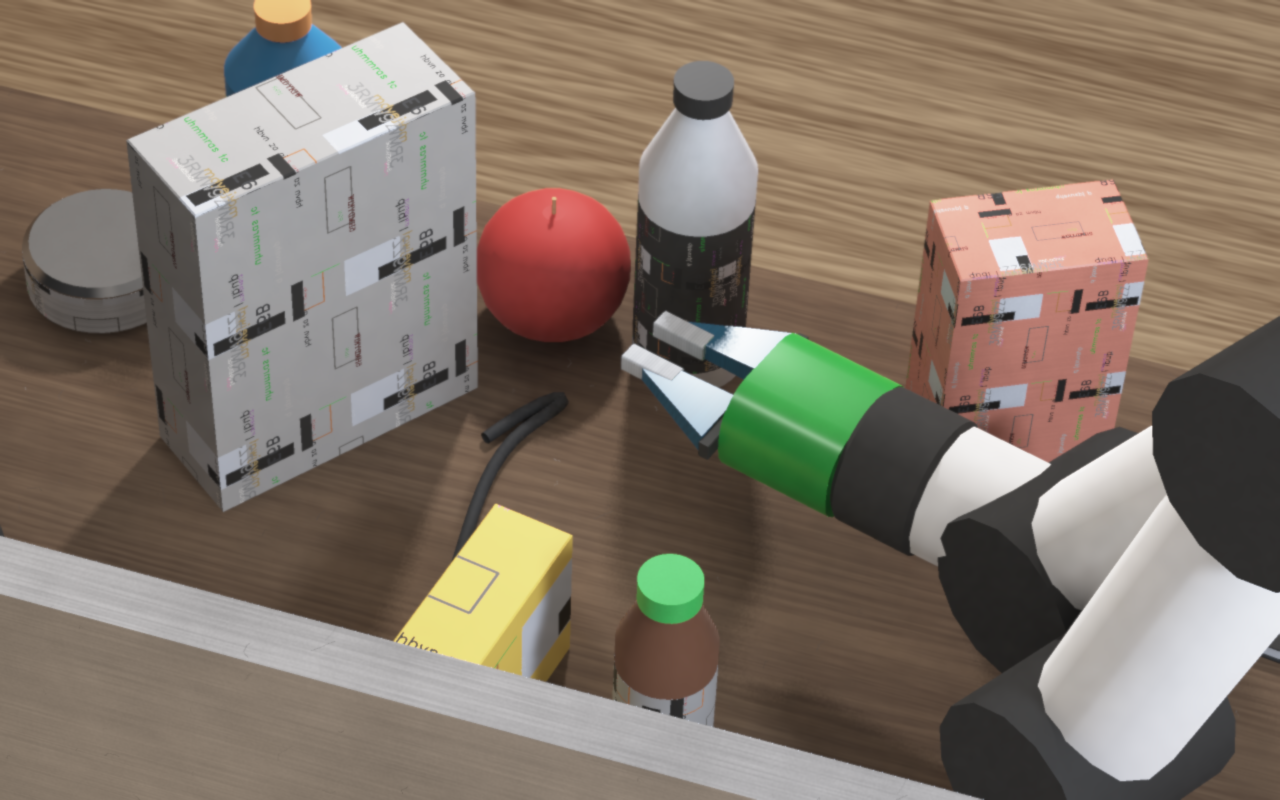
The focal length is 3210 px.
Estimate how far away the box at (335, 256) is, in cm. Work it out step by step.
True size ~ 17.8 cm
Edges: (149, 336), (475, 197)
Apparent size = sqrt((475 - 149)**2 + (336 - 197)**2) = 354 px
Distance from the camera = focal length * true size / apparent size = 3210 * 17.8 / 354 = 161.4 cm
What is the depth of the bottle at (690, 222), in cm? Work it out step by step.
True size ~ 5.9 cm
Edges: (637, 219), (753, 227)
Apparent size = sqrt((753 - 637)**2 + (227 - 219)**2) = 116 px
Distance from the camera = focal length * true size / apparent size = 3210 * 5.9 / 116 = 163.3 cm
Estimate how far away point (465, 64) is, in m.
3.13
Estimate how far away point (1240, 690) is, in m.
1.58
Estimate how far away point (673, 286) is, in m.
1.66
